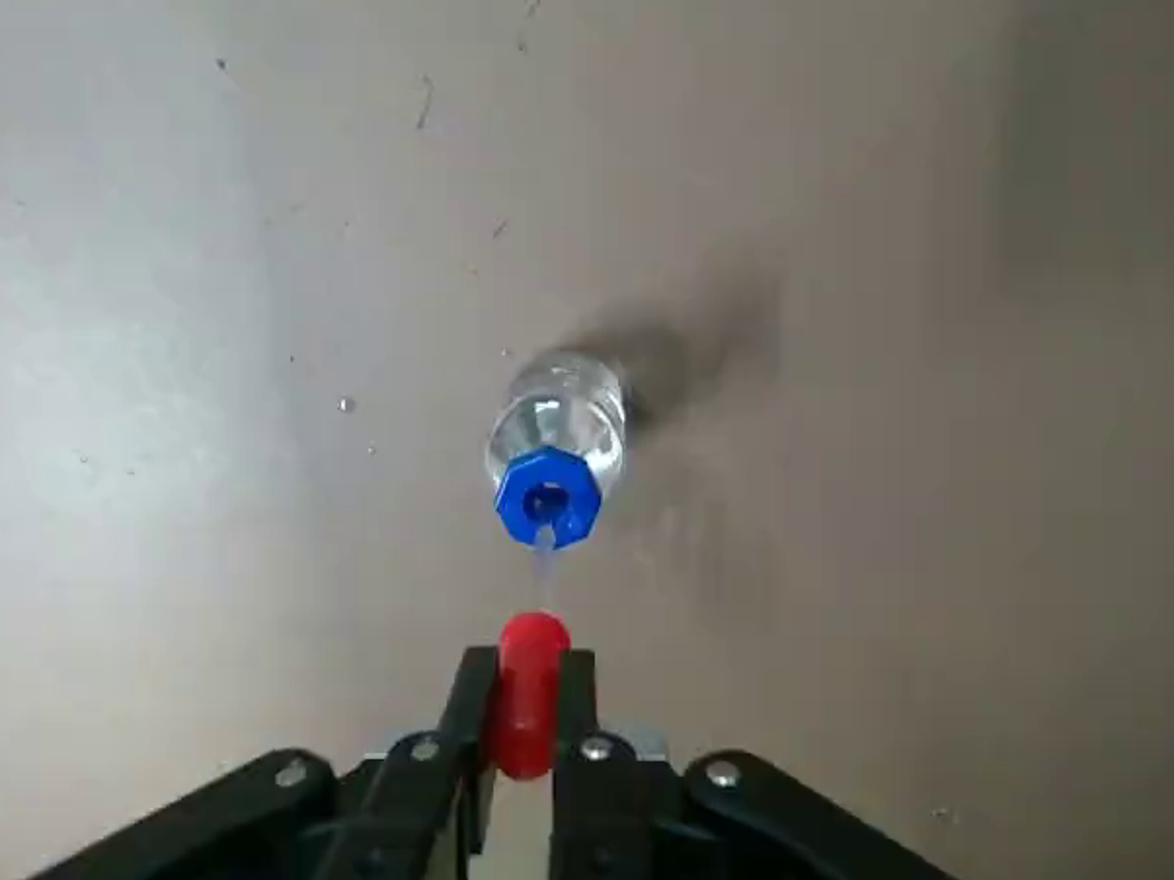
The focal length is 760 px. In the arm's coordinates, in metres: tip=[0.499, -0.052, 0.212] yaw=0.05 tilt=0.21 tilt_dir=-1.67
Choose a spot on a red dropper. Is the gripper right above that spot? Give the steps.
Red dropper: at (527, 691)
Where the gripper would land: (532, 685)
Offset right in the picture ≈ 0.000 m
Offset up in the picture ≈ 0.009 m
Picture right, in the arm's axes = (cos(yaw), sin(yaw)) = (cos(0.05), sin(0.05)) = (0.999, 0.050)
Picture up, in the arm's axes = (-sin(yaw), cos(yaw)) = (-0.050, 0.999)
Move = offset right * picture right + offset up * picture up = 0.000 * (0.999, 0.050) + 0.009 * (-0.050, 0.999) = (0.000, 0.009) m
Goal = tip + move = (0.499, -0.052) + (0.000, 0.009) = (0.499, -0.043) m
Length of the move = sqrt(0.000^2 + 0.009^2) = 0.009 m
Lined up (within 0.02 m)? 0.009 < 0.02, so yes
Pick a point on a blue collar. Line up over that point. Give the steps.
Blue collar: at (545, 500)
Where the gripper would land: (532, 685)
Offset right in the picture ≈ -0.005 m
Offset up in the picture ≈ -0.009 m, ignoring height (the point only appears above the landing spot because of the viewpoint)
Picture right, in the arm's axes = (cos(yaw), sin(yaw)) = (cos(0.05), sin(0.05)) = (0.999, 0.050)
Picture up, in the arm's axes = (-sin(yaw), cos(yaw)) = (-0.050, 0.999)
Move = offset right * picture right + offset up * picture up = -0.005 * (0.999, 0.050) + (-0.009) * (-0.050, 0.999) = (-0.005, -0.009) m
Goal = tip + move = (0.499, -0.052) + (-0.005, -0.009) = (0.494, -0.061) m
Length of the move = sqrt((-0.005)^2 + (-0.009)^2) = 0.010 m
Lined up before moving (within 0.02 m)? 0.010 < 0.02, so yes
